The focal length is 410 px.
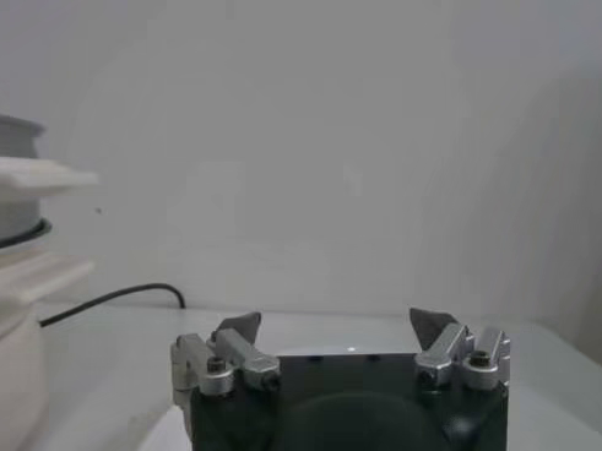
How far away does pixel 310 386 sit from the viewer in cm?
14.2

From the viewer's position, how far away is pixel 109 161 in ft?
1.768

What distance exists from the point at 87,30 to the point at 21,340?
0.415 metres

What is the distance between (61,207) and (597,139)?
2.427 feet

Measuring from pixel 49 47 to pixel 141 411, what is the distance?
455mm

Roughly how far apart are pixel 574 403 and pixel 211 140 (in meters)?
0.496

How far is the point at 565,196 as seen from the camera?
55.3cm

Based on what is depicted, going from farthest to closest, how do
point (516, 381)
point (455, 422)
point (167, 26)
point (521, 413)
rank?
1. point (167, 26)
2. point (516, 381)
3. point (521, 413)
4. point (455, 422)

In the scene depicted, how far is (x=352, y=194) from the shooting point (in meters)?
0.547

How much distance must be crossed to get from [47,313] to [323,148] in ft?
1.350

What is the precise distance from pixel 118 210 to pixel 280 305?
250mm

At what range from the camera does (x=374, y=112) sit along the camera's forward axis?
53.4cm

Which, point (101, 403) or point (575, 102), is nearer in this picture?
point (101, 403)

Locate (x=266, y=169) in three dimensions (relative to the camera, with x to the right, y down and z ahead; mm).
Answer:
(-45, -74, 541)

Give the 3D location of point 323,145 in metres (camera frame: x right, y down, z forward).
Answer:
(0.030, -0.106, 0.538)

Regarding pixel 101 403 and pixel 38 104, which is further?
pixel 38 104

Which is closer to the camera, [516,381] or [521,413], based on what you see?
[521,413]

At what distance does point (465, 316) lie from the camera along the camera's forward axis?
0.572 meters

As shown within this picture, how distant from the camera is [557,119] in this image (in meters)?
0.539

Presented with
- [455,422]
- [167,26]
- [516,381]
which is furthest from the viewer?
[167,26]

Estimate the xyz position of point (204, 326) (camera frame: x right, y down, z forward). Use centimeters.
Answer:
(-11.9, 12.6, 50.7)

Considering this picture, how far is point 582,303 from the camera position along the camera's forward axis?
0.573 meters

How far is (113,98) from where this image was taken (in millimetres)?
529
